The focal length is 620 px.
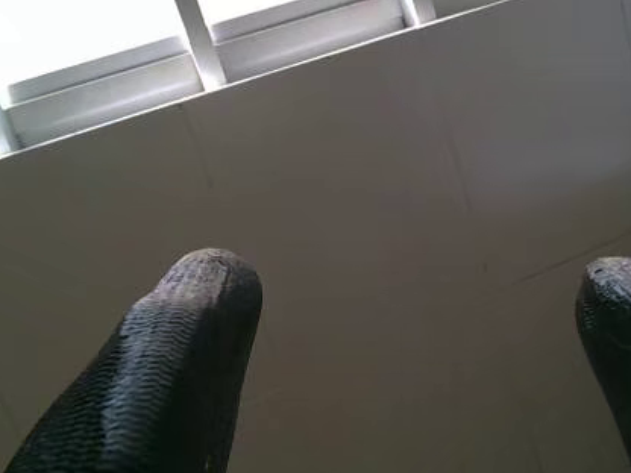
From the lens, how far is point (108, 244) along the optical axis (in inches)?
17.77

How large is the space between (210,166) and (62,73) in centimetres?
15.4

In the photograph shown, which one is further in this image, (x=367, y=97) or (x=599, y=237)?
(x=599, y=237)

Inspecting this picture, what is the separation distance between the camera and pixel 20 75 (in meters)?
0.504

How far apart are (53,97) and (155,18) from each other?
0.102 m

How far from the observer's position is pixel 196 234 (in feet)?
1.516

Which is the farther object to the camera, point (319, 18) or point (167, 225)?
point (319, 18)

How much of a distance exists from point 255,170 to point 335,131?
0.222 feet

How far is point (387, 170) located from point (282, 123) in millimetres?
90

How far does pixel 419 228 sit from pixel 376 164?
65 millimetres

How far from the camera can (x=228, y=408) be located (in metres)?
0.091

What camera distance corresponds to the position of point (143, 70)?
51.0cm

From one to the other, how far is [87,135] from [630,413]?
41.4 cm

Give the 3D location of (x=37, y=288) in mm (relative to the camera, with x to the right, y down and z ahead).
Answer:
(-191, 36, 448)

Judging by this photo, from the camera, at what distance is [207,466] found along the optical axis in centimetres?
8.1

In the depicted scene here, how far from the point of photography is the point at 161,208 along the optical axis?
1.488 feet

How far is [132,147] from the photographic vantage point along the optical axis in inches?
17.36

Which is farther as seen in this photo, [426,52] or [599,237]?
[599,237]

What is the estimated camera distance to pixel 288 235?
1.565 feet

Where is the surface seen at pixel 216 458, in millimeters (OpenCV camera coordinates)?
(-13, 30, 86)

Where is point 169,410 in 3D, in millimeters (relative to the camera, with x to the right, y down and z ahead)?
(-15, 18, 67)
